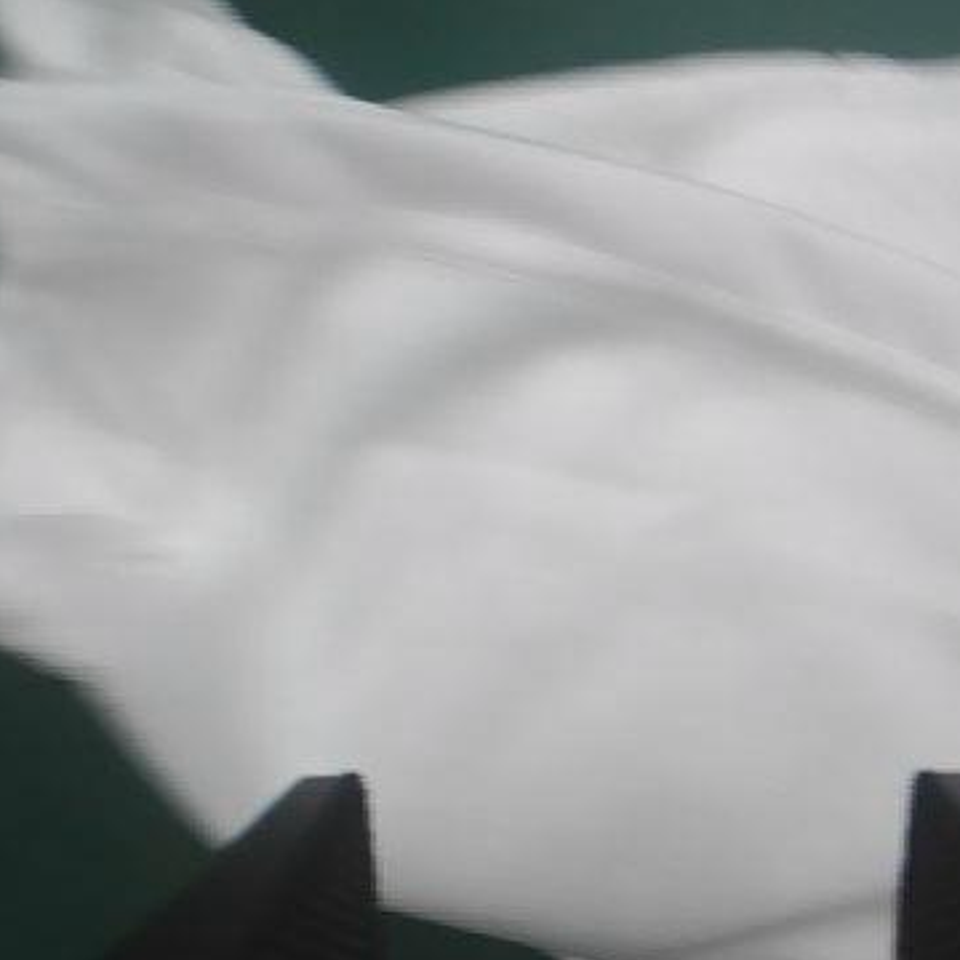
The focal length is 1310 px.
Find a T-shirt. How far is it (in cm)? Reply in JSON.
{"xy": [668, 476], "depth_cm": 27.6}
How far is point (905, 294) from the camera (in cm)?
26.2
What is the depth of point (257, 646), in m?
0.29
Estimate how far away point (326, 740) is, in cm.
28.6
